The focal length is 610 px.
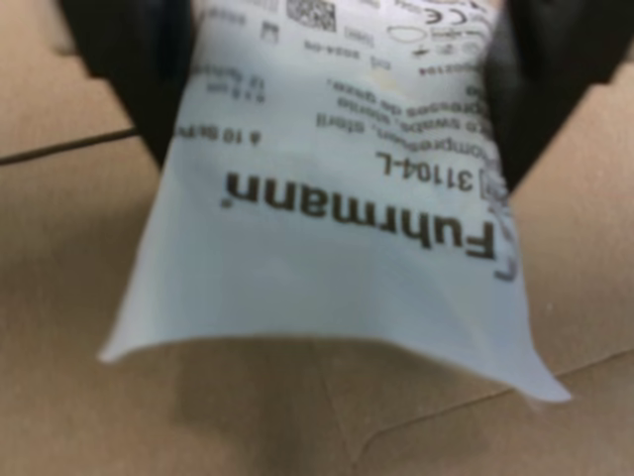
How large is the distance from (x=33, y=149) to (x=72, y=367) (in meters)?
0.047

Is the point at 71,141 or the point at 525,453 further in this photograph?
the point at 71,141

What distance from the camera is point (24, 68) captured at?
5.21 inches

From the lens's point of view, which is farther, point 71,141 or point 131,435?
point 71,141

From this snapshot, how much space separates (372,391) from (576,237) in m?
0.051

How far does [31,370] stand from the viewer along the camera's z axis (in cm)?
10.0

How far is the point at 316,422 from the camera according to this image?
0.099 meters

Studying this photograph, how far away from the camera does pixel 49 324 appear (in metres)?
0.104

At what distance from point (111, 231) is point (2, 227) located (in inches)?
0.77

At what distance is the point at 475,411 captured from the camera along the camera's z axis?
0.101 m

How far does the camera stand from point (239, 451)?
96 millimetres

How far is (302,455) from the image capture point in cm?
9.6

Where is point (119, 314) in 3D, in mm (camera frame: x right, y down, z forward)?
(-34, 13, 106)

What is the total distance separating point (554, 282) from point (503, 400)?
2.5 cm

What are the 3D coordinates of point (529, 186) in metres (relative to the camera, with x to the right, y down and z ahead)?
(0.042, -0.010, 0.124)

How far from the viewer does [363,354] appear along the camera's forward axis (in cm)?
10.5

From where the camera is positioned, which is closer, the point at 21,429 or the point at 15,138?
the point at 21,429

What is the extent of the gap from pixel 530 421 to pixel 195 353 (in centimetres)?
5.6

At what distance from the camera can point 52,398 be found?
3.88 inches

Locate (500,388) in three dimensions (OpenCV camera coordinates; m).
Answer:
(0.030, 0.025, 0.103)
